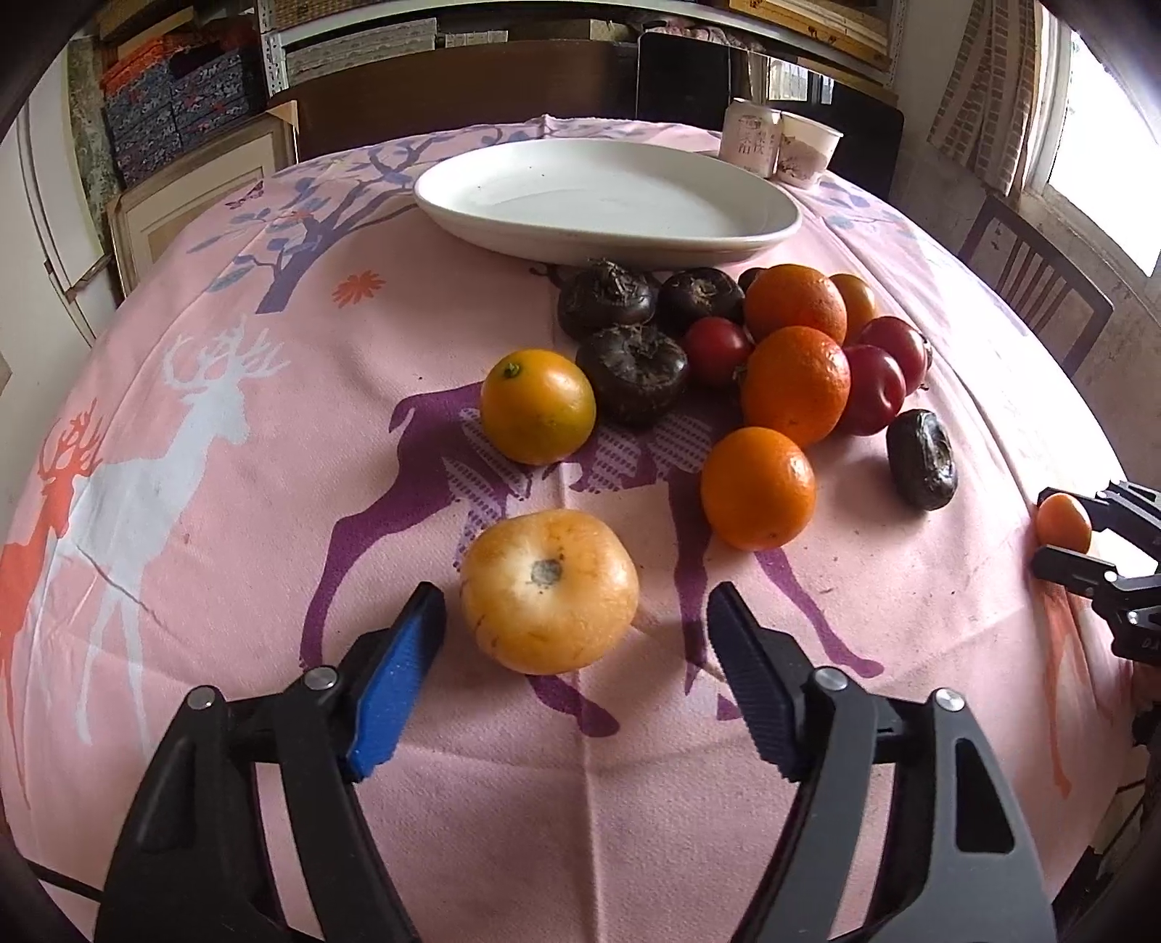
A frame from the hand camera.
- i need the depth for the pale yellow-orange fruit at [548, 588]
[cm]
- About 9.6 centimetres.
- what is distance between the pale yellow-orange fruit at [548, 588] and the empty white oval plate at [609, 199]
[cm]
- About 29.7 centimetres.
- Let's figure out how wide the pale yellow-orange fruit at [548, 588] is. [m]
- About 0.041 metres.
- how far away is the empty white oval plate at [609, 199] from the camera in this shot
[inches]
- About 11.1 inches.
